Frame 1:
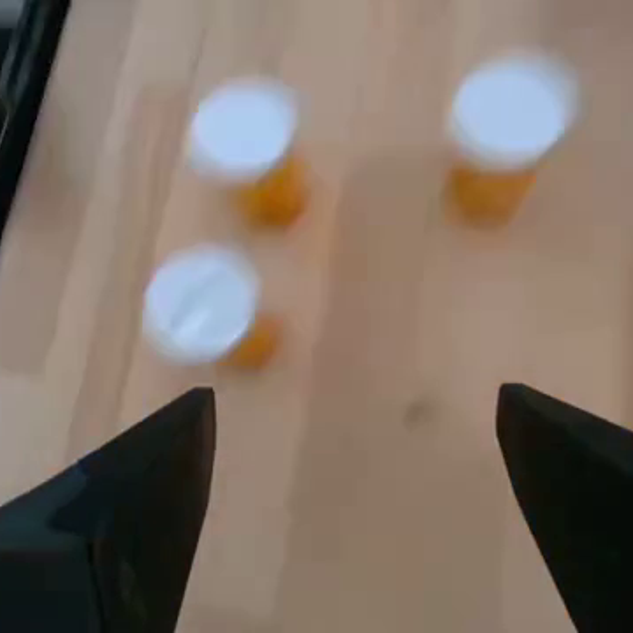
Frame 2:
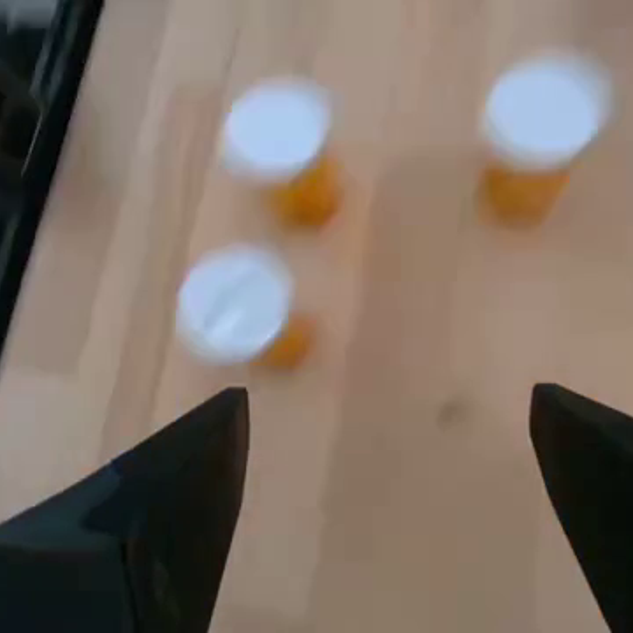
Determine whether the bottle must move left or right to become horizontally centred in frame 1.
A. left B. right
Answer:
A
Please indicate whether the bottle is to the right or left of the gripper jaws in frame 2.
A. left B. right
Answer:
B
